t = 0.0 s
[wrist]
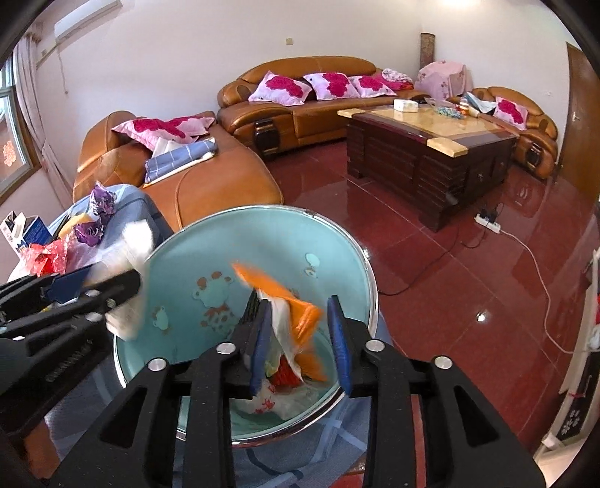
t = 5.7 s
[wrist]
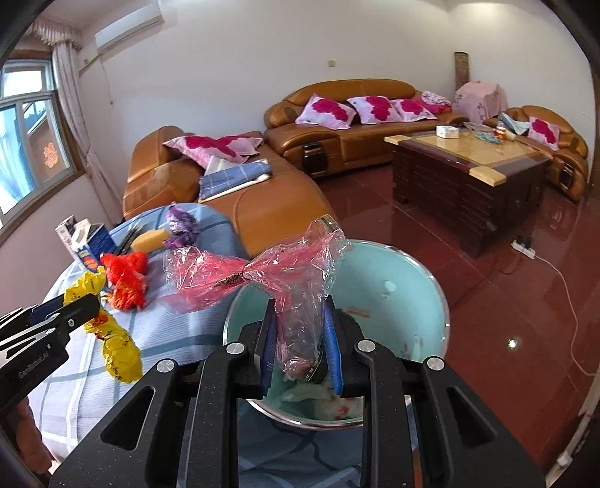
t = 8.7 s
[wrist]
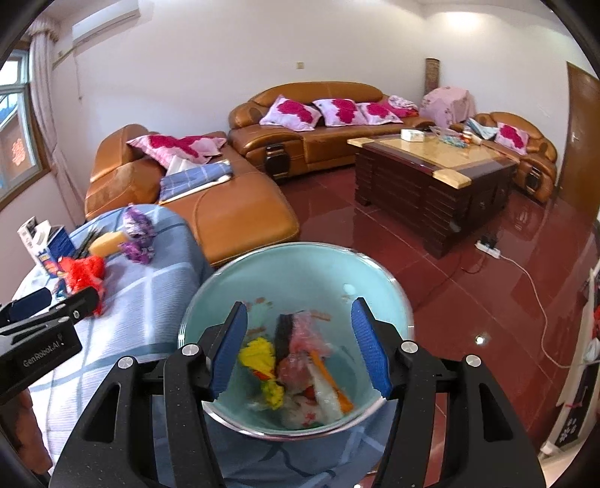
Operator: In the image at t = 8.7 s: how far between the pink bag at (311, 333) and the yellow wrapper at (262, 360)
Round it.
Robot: 8 cm.
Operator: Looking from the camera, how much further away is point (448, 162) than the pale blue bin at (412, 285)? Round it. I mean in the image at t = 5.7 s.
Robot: 63 cm.
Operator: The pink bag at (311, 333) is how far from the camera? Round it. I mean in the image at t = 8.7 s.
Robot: 28 cm.
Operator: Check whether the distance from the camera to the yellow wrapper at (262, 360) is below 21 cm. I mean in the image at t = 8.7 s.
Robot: No.
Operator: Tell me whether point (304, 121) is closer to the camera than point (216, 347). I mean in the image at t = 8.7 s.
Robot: No.
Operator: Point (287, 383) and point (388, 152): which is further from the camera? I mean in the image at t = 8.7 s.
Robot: Point (388, 152).
